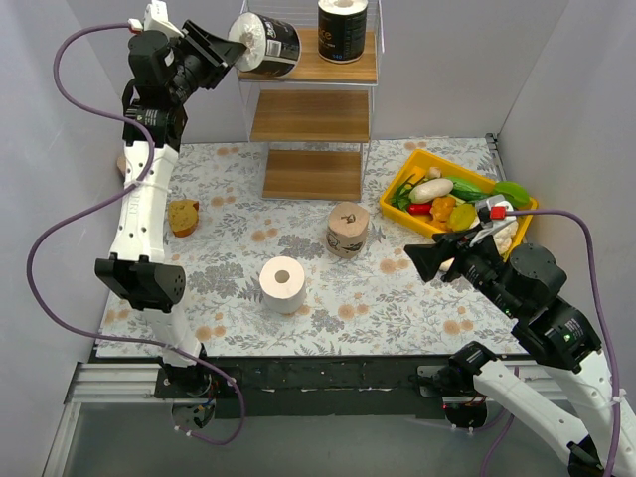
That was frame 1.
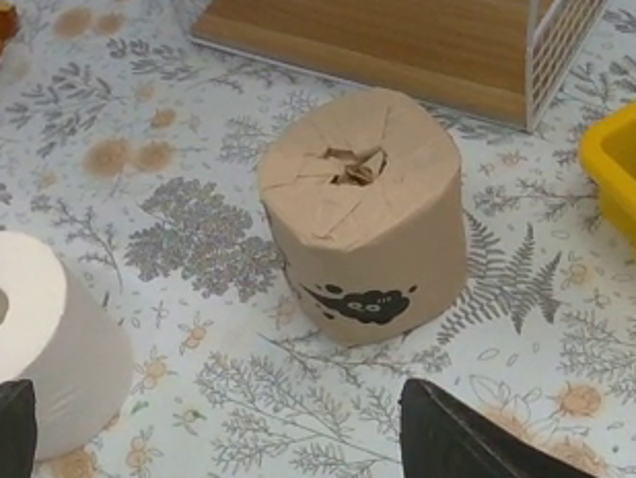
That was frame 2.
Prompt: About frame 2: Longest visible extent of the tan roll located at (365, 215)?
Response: ~14.1 cm

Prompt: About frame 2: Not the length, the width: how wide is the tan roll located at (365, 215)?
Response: ~10.0 cm

